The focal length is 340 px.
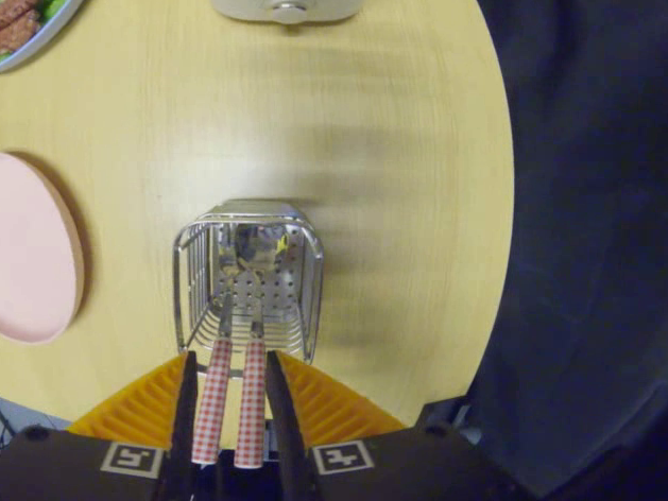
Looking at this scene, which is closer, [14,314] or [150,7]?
[150,7]

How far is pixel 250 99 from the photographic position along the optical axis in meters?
0.234

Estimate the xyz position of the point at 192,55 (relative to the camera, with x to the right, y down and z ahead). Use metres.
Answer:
(-0.103, -0.178, 0.213)

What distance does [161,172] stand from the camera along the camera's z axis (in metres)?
0.236

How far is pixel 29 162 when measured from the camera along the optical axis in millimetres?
204

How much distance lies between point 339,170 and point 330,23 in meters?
0.147

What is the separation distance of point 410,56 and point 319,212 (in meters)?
0.178

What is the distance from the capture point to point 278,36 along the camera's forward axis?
0.223 m

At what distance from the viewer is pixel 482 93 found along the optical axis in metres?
0.271

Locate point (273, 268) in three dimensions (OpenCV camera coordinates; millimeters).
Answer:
(-44, 15, 250)

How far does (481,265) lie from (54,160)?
16.18 inches

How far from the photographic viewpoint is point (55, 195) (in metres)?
0.201

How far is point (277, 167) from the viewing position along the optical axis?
9.97 inches

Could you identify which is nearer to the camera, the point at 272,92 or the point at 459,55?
the point at 272,92

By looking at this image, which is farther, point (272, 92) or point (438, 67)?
point (438, 67)

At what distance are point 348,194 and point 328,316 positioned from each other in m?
0.121

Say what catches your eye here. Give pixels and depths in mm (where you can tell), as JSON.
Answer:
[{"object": "holder", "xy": [249, 277]}, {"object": "plate", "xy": [6, 246], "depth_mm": 215}]

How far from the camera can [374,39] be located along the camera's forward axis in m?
0.239
